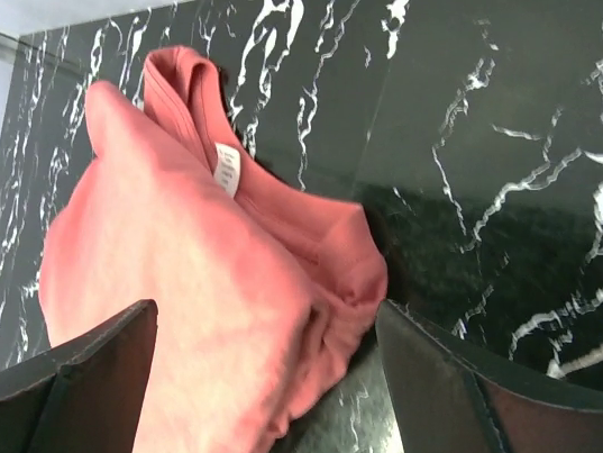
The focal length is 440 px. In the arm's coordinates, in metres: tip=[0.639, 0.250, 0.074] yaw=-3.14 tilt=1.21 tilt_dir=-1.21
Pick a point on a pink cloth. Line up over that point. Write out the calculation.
Pink cloth: at (264, 280)
Going straight down, the gripper lands at: (297, 311)
Error right in the image ≈ -0.015 m
Error up in the image ≈ 0.013 m
Image right, in the arm's axes = (cos(yaw), sin(yaw)) = (cos(-3.14), sin(-3.14)) = (-1.000, -0.002)
Image up, in the arm's axes = (-sin(yaw), cos(yaw)) = (0.002, -1.000)
Move = error right * image right + error up * image up = -0.015 * (-1.000, -0.002) + 0.013 * (0.002, -1.000) = (0.015, -0.013) m
Goal = tip + move = (0.639, 0.250) + (0.015, -0.013) = (0.654, 0.237) m
Distance to move = sqrt(0.015^2 + (-0.013)^2) = 0.01985 m
Already lined up (within 0.02 m)? 0.01985 < 0.02, so yes
